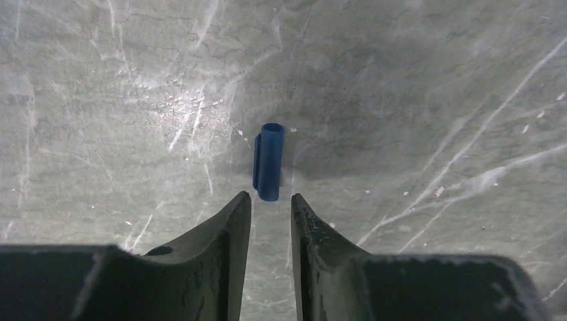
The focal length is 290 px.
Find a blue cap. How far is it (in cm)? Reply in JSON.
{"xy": [269, 162], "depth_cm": 14.8}
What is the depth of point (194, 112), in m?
0.141
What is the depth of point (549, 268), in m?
0.209
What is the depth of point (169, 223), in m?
0.180
